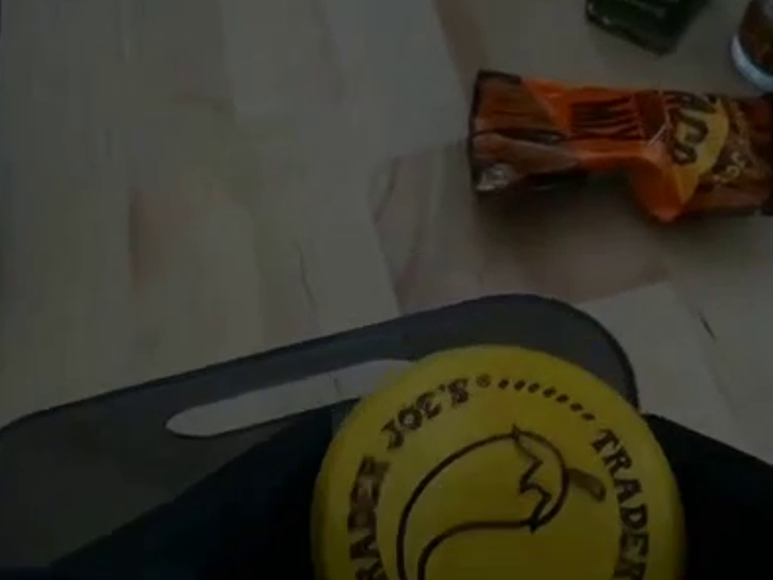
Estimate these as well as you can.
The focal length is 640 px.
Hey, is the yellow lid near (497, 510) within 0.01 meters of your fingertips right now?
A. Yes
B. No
B
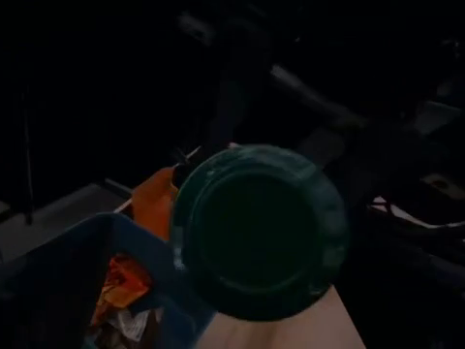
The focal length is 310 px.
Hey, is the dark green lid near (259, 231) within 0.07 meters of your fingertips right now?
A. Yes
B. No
A
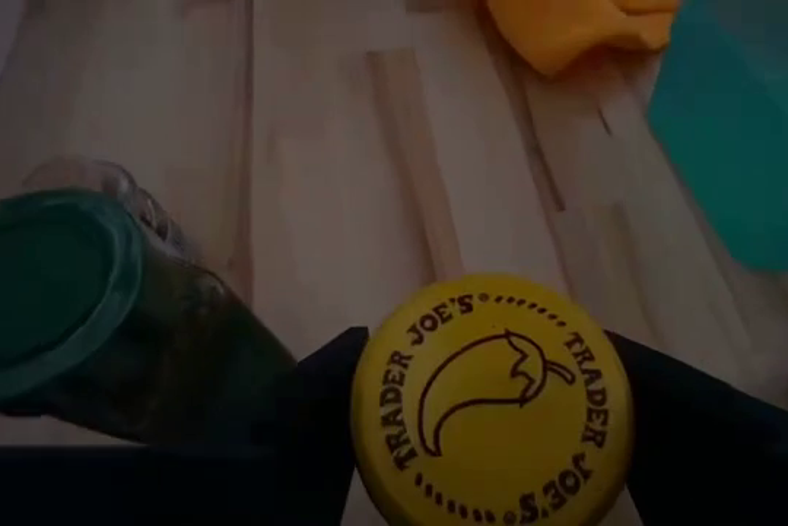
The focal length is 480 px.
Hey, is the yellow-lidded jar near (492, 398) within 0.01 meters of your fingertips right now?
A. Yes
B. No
B
